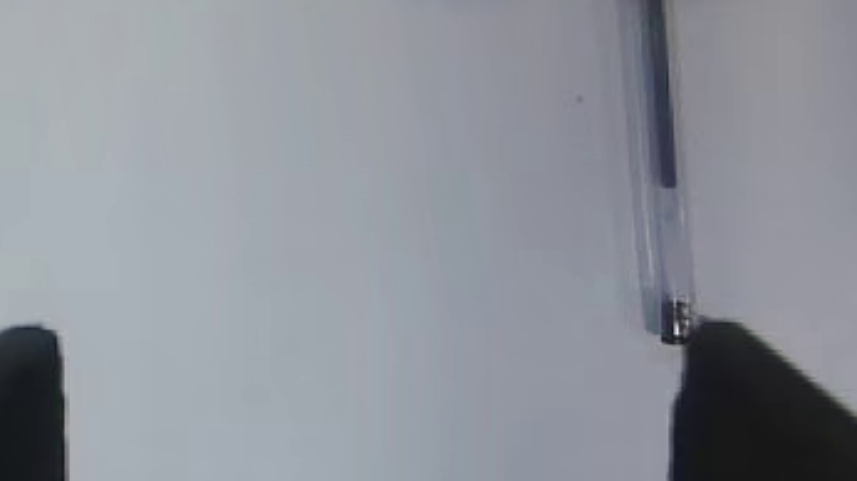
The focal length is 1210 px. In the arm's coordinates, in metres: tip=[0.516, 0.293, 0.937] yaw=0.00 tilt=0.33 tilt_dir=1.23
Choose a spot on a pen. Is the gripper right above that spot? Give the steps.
Pen: pixel (645, 11)
Where the gripper would land: (280, 188)
Offset right in the picture ≈ 0.085 m
Offset up in the picture ≈ 0.042 m
Picture right, in the arm's axes = (cos(yaw), sin(yaw)) = (cos(0.00), sin(0.00)) = (1.000, 0.000)
Picture up, in the arm's axes = (-sin(yaw), cos(yaw)) = (0.000, 1.000)
Move = offset right × picture right + offset up × picture up = 0.085 × (1.000, 0.000) + 0.042 × (0.000, 1.000) = (0.085, 0.042) m
Target = tip + move = (0.516, 0.293) + (0.085, 0.042) = (0.601, 0.335) m
Distance to move = √(0.085² + 0.042²) = 0.095 m
Lined up (within 0.02 m)? 0.095 ≥ 0.02, so no
